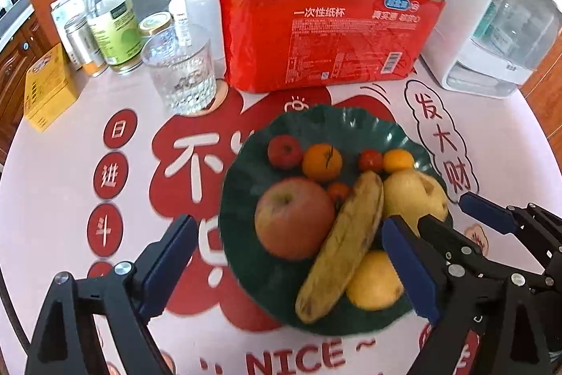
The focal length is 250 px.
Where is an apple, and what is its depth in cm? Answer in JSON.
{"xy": [295, 218], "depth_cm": 17.9}
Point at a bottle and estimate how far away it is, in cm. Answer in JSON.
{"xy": [112, 23], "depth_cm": 24.1}
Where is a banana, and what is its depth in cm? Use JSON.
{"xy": [345, 248], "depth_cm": 16.5}
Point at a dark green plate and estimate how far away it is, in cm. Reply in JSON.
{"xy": [329, 120], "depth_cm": 27.3}
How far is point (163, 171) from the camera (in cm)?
25.0
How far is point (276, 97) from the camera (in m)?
0.312
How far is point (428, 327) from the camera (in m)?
0.183
